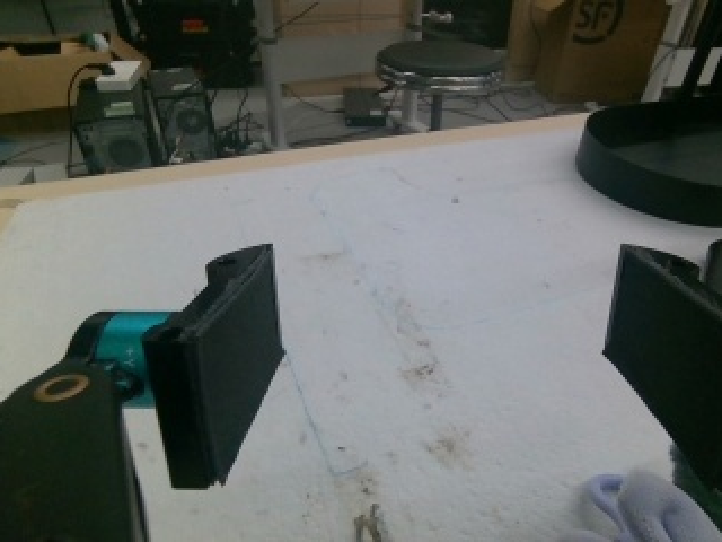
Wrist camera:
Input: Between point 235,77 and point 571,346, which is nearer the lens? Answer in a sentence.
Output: Looking at point 571,346 and point 235,77, what sits nearer the lens is point 571,346.
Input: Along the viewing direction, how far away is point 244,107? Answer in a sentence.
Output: The distance from the camera to point 244,107 comes out to 2.15 meters.
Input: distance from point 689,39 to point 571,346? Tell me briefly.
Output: The Euclidean distance from point 689,39 to point 571,346 measures 2.34 meters.
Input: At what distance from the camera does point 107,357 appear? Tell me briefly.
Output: The range from the camera to point 107,357 is 0.08 meters.
